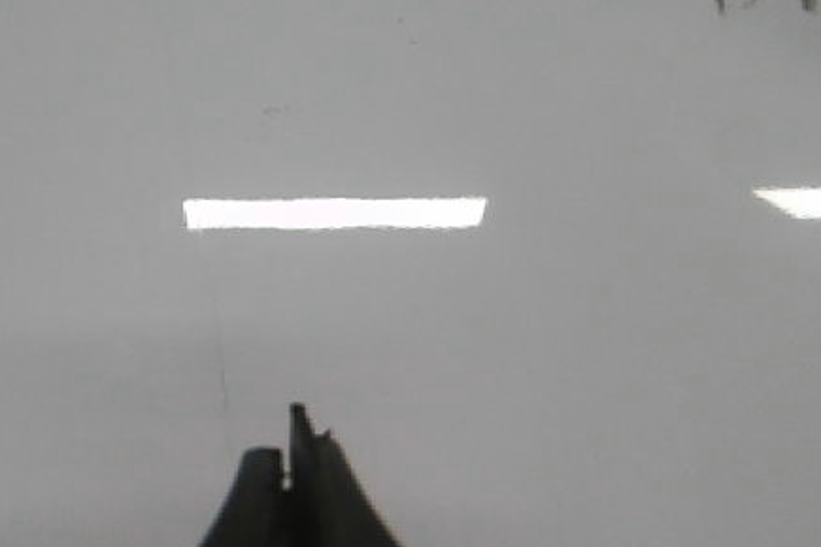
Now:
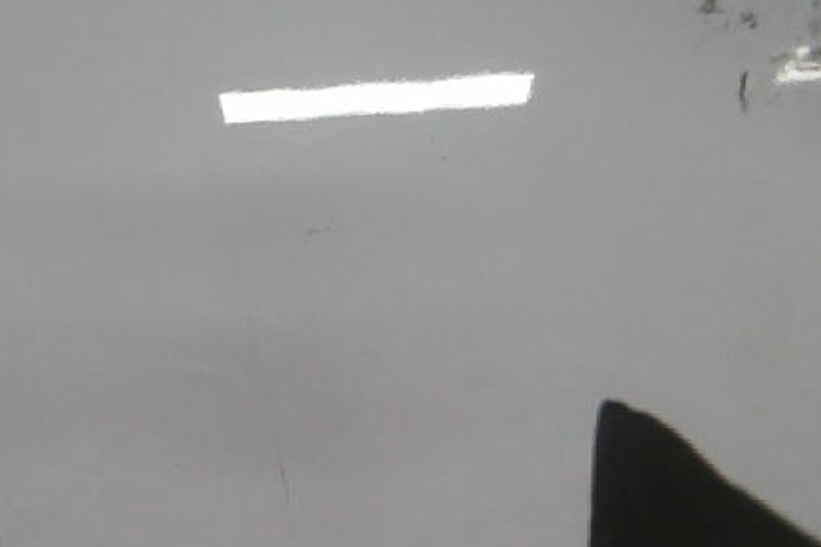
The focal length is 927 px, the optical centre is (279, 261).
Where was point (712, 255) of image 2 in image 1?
[689, 156]
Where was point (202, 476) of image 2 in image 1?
[128, 371]
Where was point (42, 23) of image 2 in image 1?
out of view
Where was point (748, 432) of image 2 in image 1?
[728, 347]
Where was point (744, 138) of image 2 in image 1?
[721, 38]
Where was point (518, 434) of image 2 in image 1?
[480, 338]
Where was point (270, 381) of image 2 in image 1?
[211, 269]
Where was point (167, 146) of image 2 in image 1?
[114, 10]
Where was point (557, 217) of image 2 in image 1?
[528, 108]
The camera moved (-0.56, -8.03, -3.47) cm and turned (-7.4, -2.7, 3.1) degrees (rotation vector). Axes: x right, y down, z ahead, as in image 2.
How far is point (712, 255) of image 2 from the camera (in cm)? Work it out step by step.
In image 1: (689, 156)
Lens distortion: small
With the camera's turn undone = (689, 156) rotated by (7.4, 2.7, -3.1) degrees = (744, 4)
Disparity in y = 4 - 255 = -251 px
Pixels from centre = 4 - 261 = -257 px
Depth = (focal length · move down - pixels from centre · move ahead) / disparity = (927 · (-8.03) - (-257) · (-3.47)) / (-251) = (-7443.81 - 891.79) / (-251) = -8335.6 / (-251) = 33.2 cm
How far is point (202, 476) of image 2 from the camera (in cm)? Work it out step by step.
In image 1: (128, 371)
Lens distortion: small
With the camera's turn undone = (128, 371) rotated by (7.4, 2.7, -3.1) degrees = (176, 257)
Disparity in y = 257 - 476 = -219 px
Pixels from centre = 257 - 261 = -4 px
Depth = (focal length · move down - pixels from centre · move ahead) / disparity = (927 · (-8.03) - (-4) · (-3.47)) / (-219) = (-7443.81 - 13.88) / (-219) = -7457.69 / (-219) = 34.1 cm
